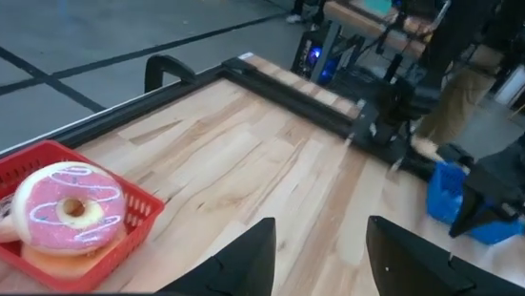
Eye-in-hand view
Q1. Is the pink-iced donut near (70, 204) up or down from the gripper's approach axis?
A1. down

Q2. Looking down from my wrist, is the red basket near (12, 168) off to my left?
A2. yes

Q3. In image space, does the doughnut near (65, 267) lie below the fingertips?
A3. yes

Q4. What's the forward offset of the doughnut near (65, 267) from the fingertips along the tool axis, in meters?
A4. 0.120m

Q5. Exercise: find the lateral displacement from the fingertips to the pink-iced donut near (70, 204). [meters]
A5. 0.207m left

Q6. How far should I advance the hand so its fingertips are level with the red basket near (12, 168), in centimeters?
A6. 18.7cm

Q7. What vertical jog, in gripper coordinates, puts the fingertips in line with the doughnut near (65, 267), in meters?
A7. 0.107m down

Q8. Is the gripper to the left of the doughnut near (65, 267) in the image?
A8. no

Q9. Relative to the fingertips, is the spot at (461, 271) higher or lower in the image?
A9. lower

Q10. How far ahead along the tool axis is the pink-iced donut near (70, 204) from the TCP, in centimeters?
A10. 14.1cm

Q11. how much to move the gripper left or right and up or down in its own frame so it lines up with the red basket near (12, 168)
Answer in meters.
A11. 0.291m left and 0.041m down

